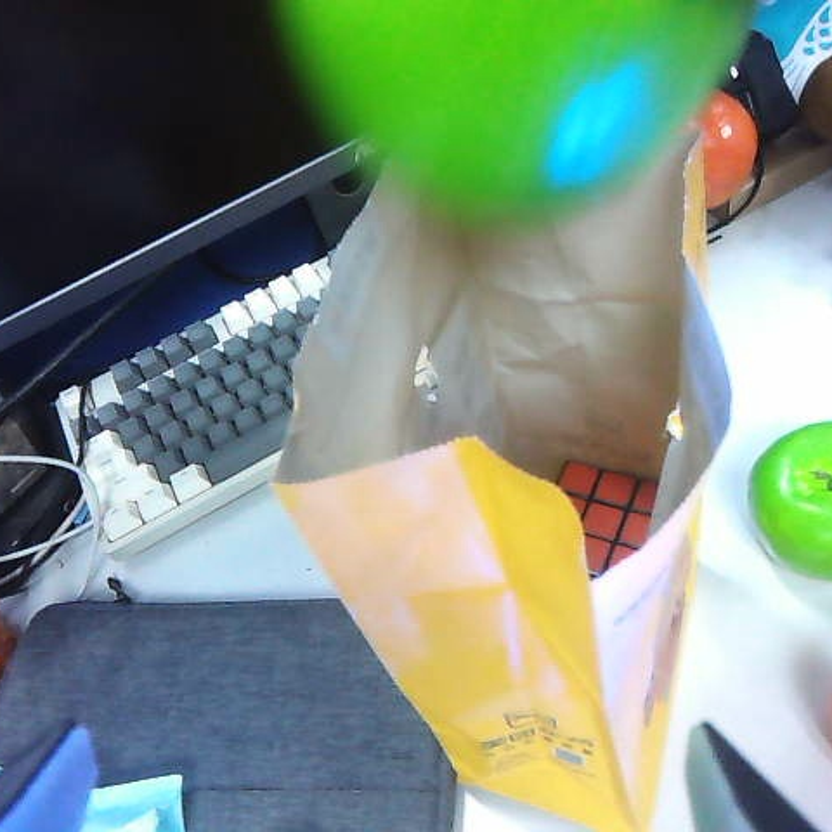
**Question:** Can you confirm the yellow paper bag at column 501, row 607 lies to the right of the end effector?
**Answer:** yes

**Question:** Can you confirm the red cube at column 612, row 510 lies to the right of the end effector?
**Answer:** yes

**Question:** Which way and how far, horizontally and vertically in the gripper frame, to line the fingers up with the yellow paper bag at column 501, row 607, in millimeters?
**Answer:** right by 19 and down by 71

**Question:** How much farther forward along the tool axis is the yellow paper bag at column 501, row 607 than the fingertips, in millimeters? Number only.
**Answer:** 99

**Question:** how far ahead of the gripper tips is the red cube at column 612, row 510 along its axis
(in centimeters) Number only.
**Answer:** 27

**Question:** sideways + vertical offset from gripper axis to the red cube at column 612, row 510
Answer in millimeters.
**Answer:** right by 84 and down by 158

